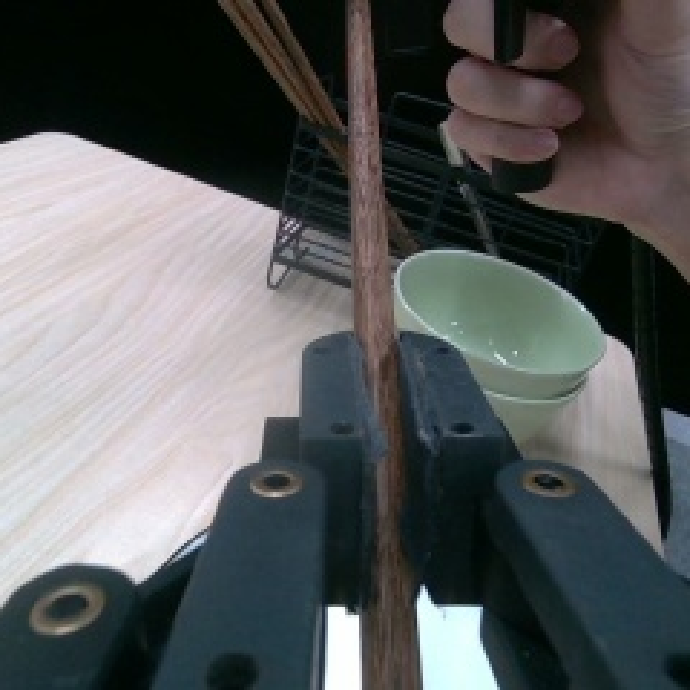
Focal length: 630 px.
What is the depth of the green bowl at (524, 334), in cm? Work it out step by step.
Real span ≈ 12.2 cm
Edge pixels: (410, 256), (582, 381)
Span in pixels = √((582 - 410)² + (381 - 256)²) = 213 px
Depth = focal length · real span / span in pixels = 630 · 12.2 / 213 = 36.1 cm
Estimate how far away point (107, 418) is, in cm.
32.6
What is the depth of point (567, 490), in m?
0.071
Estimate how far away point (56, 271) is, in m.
0.426
